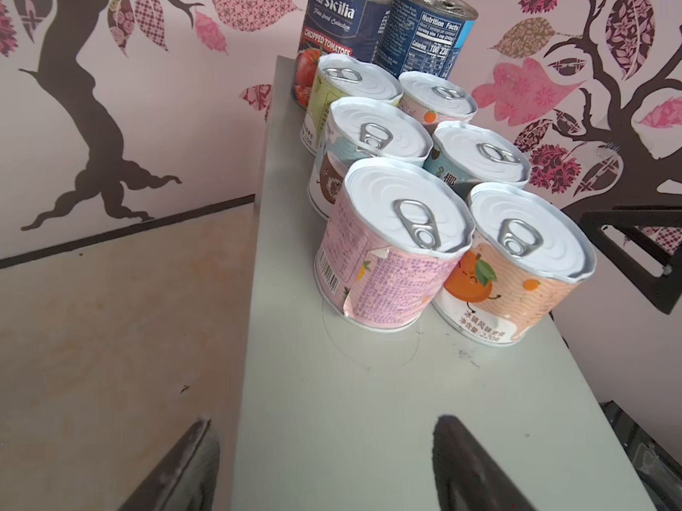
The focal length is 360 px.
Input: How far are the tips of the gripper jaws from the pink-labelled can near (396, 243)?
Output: 3.6 inches
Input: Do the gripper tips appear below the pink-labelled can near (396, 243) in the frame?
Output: yes
